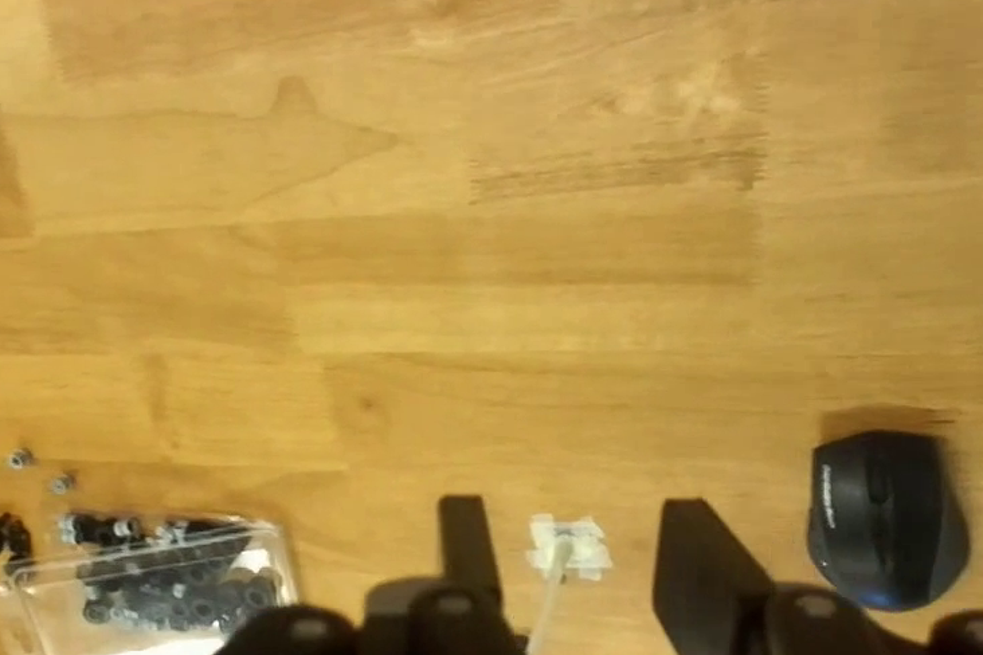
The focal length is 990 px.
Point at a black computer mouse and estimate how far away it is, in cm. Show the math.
Pixel: (889, 536)
Edge pixels: (888, 431), (888, 610)
Span in the image = 610 - 431 = 179 px
Real span ~ 8.9 cm
Distance = focal length * real span / span in the image = 990 * 8.9 / 179 = 49.2 cm
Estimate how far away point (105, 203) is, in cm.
56.0
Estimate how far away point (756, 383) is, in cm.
48.2
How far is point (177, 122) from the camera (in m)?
0.520
